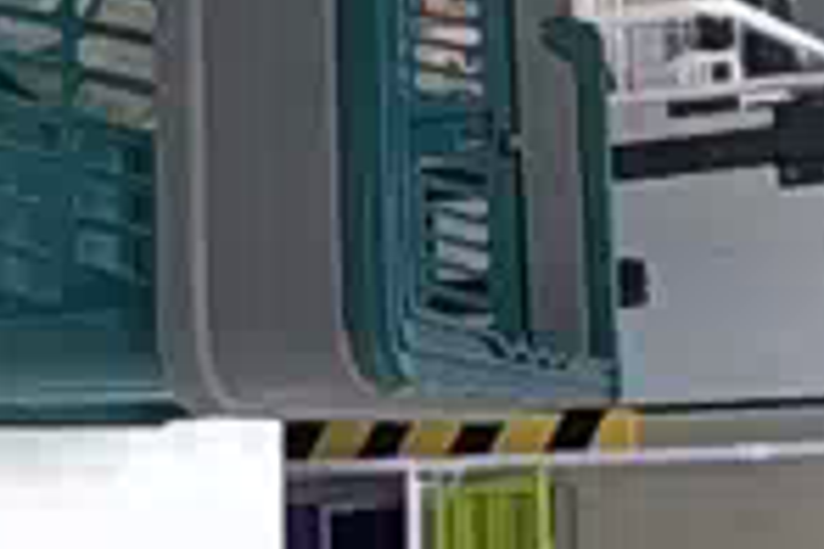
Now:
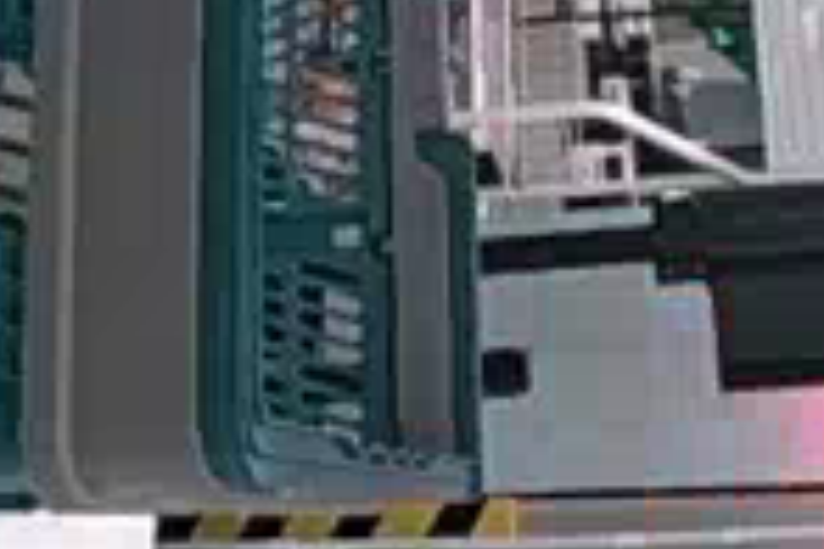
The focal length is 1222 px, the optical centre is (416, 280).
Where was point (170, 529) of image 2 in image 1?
[294, 445]
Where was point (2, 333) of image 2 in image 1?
[130, 235]
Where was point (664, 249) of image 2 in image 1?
[788, 150]
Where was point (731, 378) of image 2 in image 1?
out of view
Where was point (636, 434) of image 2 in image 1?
[756, 344]
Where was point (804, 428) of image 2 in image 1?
out of view
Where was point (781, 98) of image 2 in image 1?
out of view
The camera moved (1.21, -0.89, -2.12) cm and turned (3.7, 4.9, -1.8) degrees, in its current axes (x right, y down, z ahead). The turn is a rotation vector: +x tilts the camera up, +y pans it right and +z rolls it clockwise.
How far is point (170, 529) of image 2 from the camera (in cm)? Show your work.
Match in image 1: (294, 445)
Lens distortion: small
Without the rotation = (294, 445) rotated by (-3.7, -4.9, 1.8) degrees = (179, 523)
Shift in x = 179 - 170 = 9 px, too small to triangulate
Estimated depth: about 247.6 cm
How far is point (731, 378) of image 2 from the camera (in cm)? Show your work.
Match in image 1: out of view, so can't triangulate
Estimated depth: about 163.8 cm
